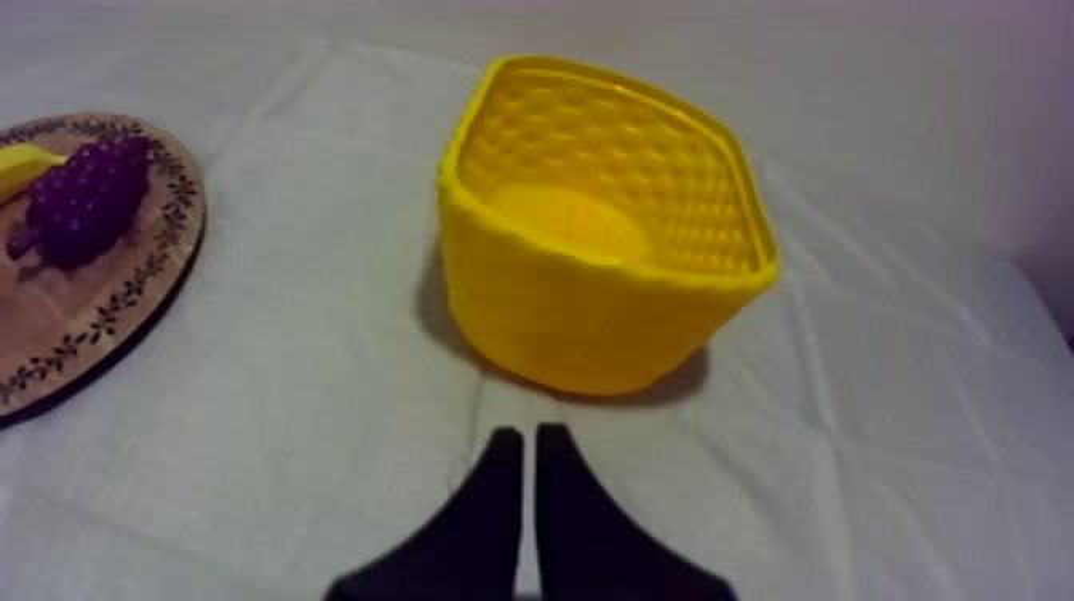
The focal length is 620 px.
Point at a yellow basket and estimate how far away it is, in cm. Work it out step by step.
Pixel: (584, 288)
Edges: (441, 162), (741, 304)
Apparent span = √((741 − 441)² + (304 − 162)²) = 332 px
Actual span ≈ 15.8 cm
Distance = focal length × actual span / apparent span = 620 × 15.8 / 332 = 29.5 cm
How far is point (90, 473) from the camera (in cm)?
22.7
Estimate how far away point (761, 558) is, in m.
0.299
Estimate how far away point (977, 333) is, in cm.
52.9
